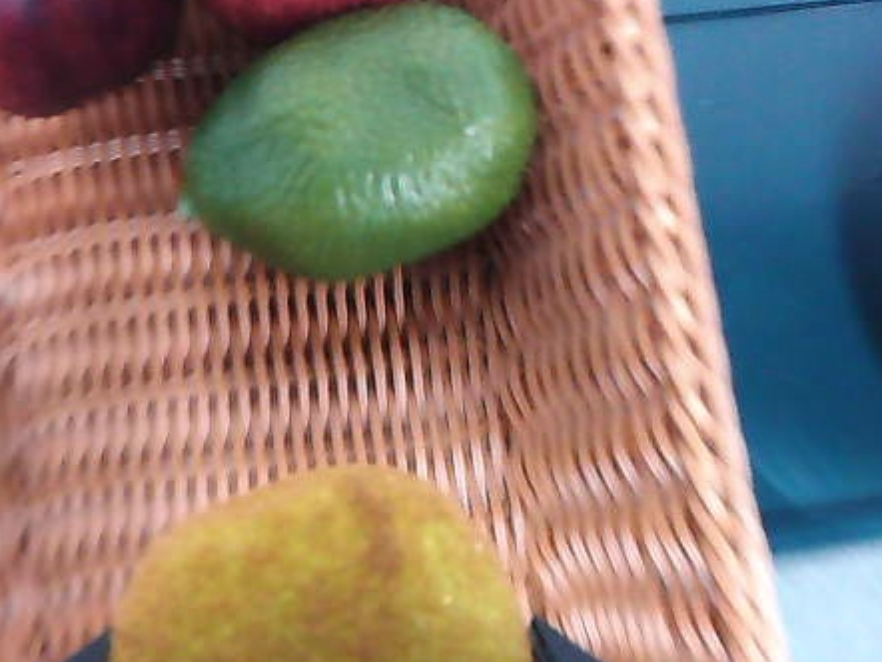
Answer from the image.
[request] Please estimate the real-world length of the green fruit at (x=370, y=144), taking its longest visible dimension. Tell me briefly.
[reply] Around 8.1 cm long.
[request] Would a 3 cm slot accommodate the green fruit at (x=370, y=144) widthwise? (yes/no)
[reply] no
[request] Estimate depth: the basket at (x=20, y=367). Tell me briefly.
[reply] That's 23.7 cm.
